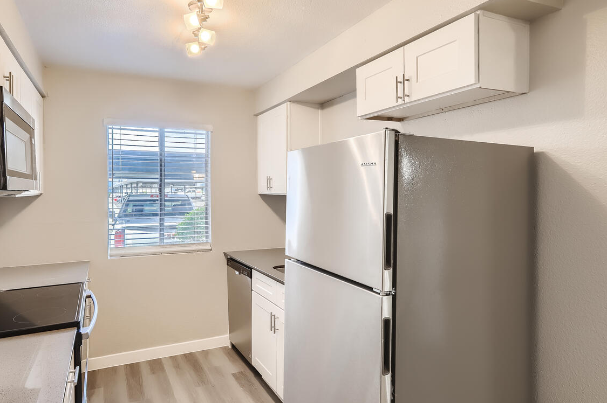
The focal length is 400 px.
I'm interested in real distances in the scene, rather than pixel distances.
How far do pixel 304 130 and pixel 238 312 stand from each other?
1636mm

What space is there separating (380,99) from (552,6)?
79 cm

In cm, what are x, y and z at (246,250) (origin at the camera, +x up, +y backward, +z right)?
(-46, -372, -55)

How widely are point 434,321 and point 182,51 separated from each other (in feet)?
7.51

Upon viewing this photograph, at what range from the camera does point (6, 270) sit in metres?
2.65

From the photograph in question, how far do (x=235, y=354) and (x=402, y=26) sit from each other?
290cm

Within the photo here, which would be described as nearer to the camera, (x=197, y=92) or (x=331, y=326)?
(x=331, y=326)

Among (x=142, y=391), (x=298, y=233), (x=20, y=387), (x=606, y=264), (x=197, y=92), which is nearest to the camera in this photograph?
(x=20, y=387)

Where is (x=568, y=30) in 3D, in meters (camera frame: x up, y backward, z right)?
(0.68, -1.61, 1.04)

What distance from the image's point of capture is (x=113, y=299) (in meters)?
3.19

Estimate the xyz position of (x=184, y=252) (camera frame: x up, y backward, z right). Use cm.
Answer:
(-45, -346, -107)

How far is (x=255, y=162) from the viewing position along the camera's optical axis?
3.77m

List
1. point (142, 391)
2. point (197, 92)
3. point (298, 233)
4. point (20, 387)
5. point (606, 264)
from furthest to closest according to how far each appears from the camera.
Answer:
point (197, 92)
point (142, 391)
point (298, 233)
point (606, 264)
point (20, 387)

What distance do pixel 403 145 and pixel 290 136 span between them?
1888mm

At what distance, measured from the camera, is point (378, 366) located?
1.44 metres

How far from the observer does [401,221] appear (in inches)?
55.7

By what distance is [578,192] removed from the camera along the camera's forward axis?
5.27 feet

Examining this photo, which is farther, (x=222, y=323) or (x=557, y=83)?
(x=222, y=323)

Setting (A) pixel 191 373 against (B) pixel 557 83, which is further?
(A) pixel 191 373

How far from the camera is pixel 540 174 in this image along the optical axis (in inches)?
67.9

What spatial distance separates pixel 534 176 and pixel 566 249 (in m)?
0.31

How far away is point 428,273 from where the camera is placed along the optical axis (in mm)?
1467

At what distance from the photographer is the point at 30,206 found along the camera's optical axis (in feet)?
9.35
